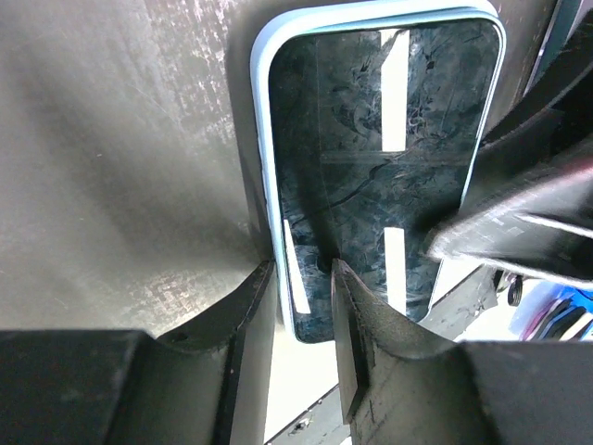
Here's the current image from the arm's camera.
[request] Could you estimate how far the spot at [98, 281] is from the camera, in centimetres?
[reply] I'd say 11.0 centimetres.
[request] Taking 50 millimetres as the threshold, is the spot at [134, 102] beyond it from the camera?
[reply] yes
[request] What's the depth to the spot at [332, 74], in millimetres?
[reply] The depth is 104 millimetres.
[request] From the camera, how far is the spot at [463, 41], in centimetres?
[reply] The spot at [463, 41] sits about 10.5 centimetres away.
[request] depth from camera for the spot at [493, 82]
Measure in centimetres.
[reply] 11.6 centimetres.
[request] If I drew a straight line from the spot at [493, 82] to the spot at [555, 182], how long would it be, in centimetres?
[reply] Close to 4.3 centimetres.
